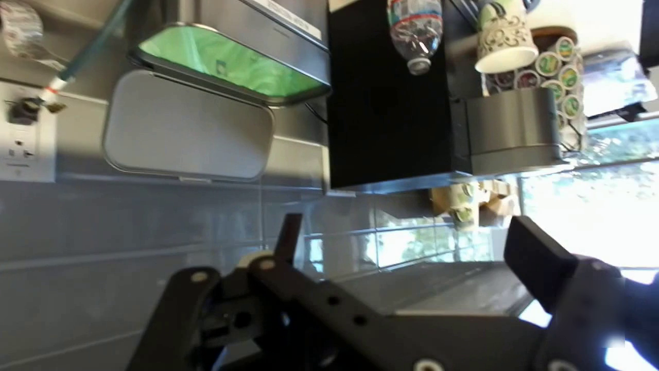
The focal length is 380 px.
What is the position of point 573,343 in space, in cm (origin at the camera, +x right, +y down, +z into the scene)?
(4.8, 3.1, 7.5)

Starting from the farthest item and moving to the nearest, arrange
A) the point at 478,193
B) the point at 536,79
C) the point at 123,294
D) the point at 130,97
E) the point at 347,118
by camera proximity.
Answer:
the point at 478,193
the point at 536,79
the point at 347,118
the point at 123,294
the point at 130,97

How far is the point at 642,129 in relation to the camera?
2.853m

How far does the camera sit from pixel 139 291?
20.97 inches

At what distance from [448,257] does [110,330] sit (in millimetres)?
1238

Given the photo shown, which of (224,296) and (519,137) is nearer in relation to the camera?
(224,296)

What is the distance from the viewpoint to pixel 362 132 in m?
0.636

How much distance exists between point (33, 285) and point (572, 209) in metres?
3.436

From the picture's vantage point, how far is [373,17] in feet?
1.986

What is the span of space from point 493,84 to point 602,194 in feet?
9.153

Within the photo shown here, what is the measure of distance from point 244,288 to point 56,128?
48.4cm

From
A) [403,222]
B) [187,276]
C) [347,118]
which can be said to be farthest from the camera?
[403,222]

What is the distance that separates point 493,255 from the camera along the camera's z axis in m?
1.948

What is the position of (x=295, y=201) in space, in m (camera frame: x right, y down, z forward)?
(-0.079, 0.031, 0.805)

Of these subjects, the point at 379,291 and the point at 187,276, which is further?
the point at 379,291

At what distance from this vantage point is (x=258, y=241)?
2.342ft

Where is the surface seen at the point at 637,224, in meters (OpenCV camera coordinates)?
(2.229, 0.279, 2.770)

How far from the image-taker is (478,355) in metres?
0.083

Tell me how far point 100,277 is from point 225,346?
0.471m

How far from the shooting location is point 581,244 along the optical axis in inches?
116.35

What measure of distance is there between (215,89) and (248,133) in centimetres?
8.2

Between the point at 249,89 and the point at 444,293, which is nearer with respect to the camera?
the point at 249,89

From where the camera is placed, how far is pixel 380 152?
0.613m
